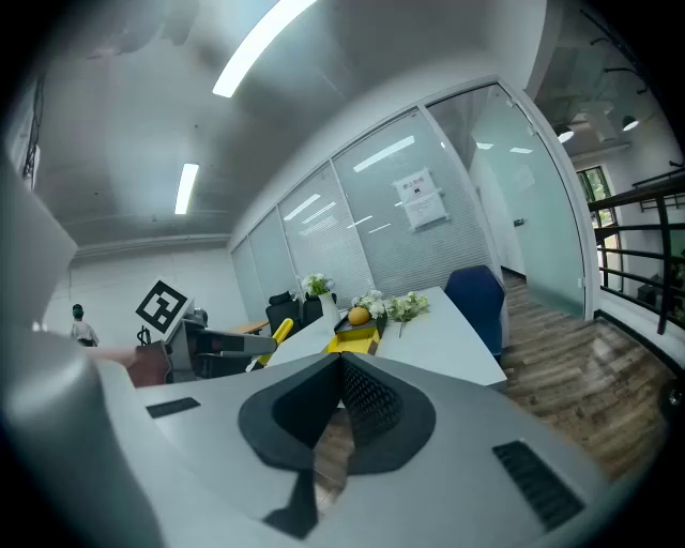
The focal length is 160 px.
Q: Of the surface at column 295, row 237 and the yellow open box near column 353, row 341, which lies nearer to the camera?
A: The yellow open box near column 353, row 341
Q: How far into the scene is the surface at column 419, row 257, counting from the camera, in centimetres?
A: 136.1 centimetres
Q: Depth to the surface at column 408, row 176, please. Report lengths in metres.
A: 1.278 metres
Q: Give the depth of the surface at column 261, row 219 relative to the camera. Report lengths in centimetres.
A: 259.1 centimetres
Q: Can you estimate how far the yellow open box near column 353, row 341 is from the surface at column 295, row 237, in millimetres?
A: 1841 millimetres
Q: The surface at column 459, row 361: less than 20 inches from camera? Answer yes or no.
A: Yes
